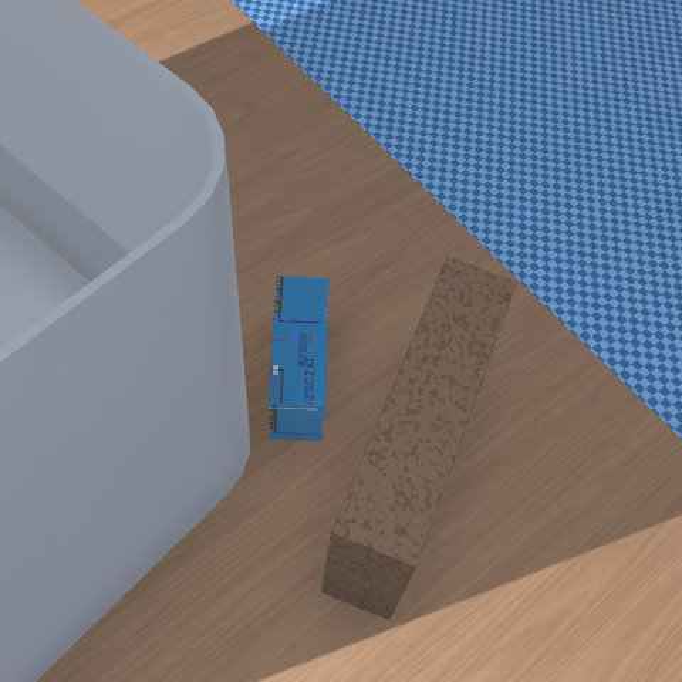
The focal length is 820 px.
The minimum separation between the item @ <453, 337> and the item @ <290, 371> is 39 mm.
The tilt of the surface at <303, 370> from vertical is 90 deg.
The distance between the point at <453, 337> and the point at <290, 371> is 118 mm.
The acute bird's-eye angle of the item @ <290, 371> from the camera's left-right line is 89 deg.
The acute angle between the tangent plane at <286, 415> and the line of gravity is 0 deg.
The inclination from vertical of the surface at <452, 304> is 90 deg.
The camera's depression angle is 59 deg.
